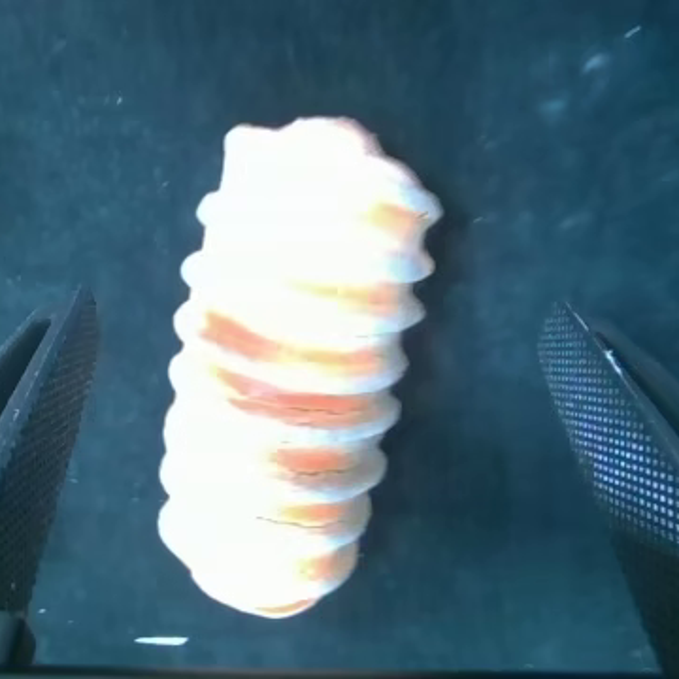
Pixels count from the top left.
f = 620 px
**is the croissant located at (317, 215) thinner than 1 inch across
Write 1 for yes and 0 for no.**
0

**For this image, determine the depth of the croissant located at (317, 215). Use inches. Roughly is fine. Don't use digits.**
Five inches.

